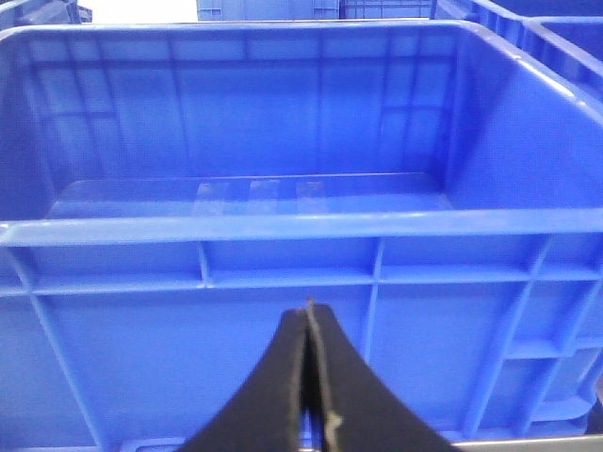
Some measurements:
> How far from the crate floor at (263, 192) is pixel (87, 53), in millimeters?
My estimate is 200 mm.
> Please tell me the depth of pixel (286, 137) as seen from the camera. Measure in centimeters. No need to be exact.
46 cm.
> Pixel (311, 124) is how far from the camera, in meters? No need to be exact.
Somewhere near 0.46 m.
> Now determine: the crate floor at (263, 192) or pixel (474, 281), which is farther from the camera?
I think the crate floor at (263, 192).
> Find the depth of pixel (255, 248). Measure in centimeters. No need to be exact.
About 17 cm.
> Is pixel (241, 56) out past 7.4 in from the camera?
yep
